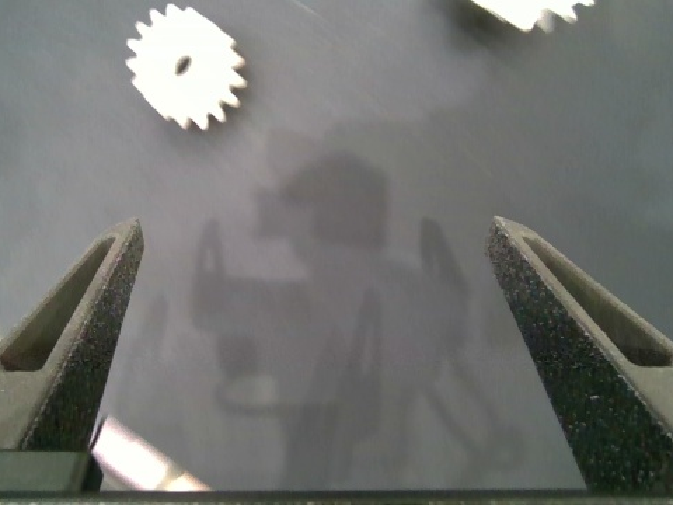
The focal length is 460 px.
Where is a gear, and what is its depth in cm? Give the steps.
Location: (187, 61)
Edge pixels: (149, 103), (222, 31)
Size in the image = sqrt((222 - 149)^2 + (103 - 31)^2) = 103 px
Real size: about 4.2 cm
Distance = focal length * real size / size in the image = 460 * 4.2 / 103 = 18.8 cm
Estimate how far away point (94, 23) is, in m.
0.21
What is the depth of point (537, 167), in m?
0.20
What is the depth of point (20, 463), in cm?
6.1
